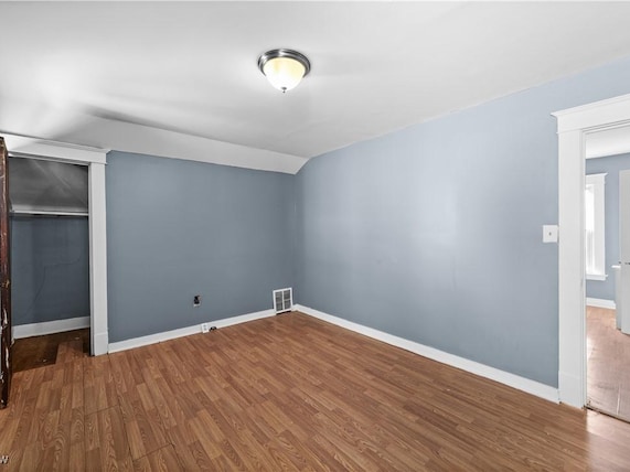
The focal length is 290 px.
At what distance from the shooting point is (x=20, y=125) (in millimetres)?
2445

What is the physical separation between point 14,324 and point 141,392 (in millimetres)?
2599

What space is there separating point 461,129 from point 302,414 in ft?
9.09

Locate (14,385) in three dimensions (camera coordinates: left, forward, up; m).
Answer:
(2.56, 2.32, -1.27)

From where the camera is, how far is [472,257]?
2705mm

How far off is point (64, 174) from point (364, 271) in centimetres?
416

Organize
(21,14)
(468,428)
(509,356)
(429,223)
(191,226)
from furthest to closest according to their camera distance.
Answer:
(191,226), (429,223), (509,356), (468,428), (21,14)

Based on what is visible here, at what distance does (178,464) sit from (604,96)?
3580 millimetres

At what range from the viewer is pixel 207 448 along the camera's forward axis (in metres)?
1.72

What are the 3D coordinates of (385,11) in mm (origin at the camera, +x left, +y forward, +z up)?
(-345, 1450, 1113)

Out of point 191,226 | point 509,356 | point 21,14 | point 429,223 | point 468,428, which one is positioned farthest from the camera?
point 191,226

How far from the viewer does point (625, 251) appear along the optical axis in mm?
3767

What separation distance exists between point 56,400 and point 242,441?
158 centimetres

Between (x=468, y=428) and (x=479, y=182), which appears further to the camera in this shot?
(x=479, y=182)

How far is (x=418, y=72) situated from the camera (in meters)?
2.06

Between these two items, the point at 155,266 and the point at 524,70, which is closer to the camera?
the point at 524,70

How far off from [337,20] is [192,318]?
3.45 meters

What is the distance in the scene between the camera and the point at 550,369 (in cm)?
230

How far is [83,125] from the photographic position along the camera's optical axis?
8.61 ft

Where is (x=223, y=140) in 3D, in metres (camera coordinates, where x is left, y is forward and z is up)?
(1.14, 3.49, 1.17)

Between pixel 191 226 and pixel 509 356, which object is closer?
pixel 509 356

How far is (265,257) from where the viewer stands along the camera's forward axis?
434cm

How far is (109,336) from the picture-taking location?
302 cm
